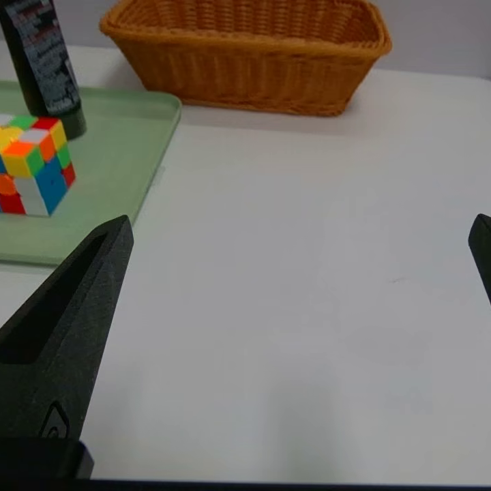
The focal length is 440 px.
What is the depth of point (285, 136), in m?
0.45
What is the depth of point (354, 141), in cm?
44.8
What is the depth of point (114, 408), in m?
0.23
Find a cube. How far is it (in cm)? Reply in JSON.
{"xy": [13, 159], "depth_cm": 30.1}
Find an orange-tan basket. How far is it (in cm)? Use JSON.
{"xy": [259, 55], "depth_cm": 42.4}
